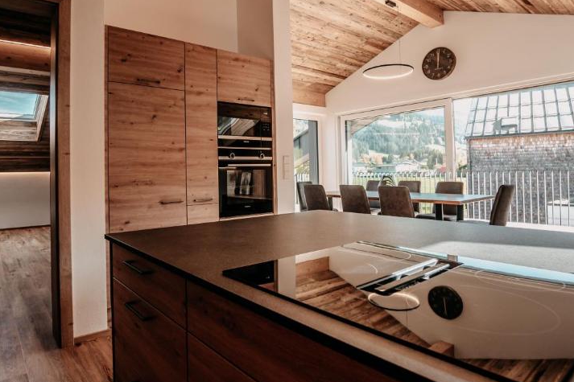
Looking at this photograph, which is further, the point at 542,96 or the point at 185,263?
the point at 542,96

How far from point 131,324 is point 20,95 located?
19.8 ft

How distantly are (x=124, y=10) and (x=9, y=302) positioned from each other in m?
2.78

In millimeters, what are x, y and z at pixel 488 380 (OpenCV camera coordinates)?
(231, 219, 469)

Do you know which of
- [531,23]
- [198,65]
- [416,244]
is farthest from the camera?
[531,23]

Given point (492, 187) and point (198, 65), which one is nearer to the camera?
point (198, 65)

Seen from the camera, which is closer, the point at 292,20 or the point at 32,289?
the point at 32,289

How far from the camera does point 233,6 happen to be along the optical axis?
3.88 metres

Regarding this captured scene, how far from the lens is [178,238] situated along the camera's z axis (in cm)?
133

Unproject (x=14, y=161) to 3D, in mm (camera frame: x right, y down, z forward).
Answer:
(-5196, -565, 6535)

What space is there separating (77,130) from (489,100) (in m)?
5.17

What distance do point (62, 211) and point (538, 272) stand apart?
2.39m

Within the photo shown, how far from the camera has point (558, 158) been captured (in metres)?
4.91

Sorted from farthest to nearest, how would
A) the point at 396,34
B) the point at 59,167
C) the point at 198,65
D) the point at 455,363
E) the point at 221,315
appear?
the point at 396,34 > the point at 198,65 > the point at 59,167 > the point at 221,315 > the point at 455,363

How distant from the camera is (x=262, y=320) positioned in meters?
0.73

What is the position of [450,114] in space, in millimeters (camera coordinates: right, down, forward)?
(2321, -1119, 5492)

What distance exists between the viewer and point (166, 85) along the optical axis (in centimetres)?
282

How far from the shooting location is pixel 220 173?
3.22 meters

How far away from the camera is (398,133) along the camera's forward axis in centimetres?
623

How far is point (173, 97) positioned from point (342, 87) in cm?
441

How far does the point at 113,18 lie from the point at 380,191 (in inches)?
119

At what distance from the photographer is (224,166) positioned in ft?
10.6

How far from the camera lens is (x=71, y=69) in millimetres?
2222
